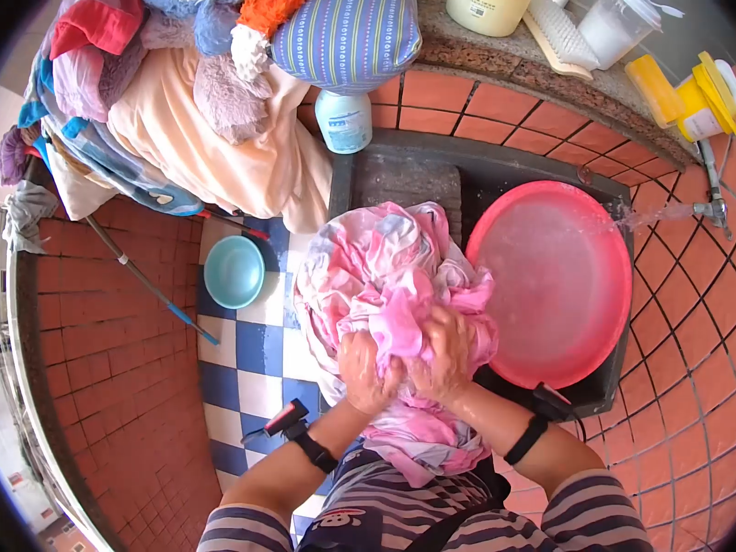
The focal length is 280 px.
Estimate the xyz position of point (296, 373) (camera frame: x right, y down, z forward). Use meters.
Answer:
(-0.333, 0.446, 1.217)

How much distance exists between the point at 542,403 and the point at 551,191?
1.405ft

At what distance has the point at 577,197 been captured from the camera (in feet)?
1.535

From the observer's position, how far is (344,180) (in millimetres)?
470

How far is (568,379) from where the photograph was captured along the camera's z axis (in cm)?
47.0

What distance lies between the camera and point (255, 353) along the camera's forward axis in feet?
3.994

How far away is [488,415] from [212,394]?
132.3 centimetres

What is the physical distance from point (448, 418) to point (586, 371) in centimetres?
37.7

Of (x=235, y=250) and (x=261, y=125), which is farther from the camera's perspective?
(x=235, y=250)

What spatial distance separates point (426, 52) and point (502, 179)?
324 millimetres

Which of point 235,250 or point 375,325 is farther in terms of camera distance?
point 235,250

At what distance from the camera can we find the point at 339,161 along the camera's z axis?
47.1 centimetres

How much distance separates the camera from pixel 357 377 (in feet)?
1.153

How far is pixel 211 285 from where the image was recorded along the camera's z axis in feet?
3.701

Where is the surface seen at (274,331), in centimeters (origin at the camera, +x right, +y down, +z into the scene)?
(-41.8, 24.5, 119.5)

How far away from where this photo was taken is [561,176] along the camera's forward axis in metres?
0.457

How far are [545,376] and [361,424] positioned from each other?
0.408m

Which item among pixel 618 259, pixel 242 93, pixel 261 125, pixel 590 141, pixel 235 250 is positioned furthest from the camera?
pixel 235 250

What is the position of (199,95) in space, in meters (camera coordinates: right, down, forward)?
(-0.200, -0.210, 0.236)

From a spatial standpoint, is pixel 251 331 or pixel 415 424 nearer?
pixel 415 424

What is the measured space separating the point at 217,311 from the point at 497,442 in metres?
1.366

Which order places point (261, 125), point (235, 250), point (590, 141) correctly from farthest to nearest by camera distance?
point (235, 250), point (590, 141), point (261, 125)

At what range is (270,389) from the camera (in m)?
1.726
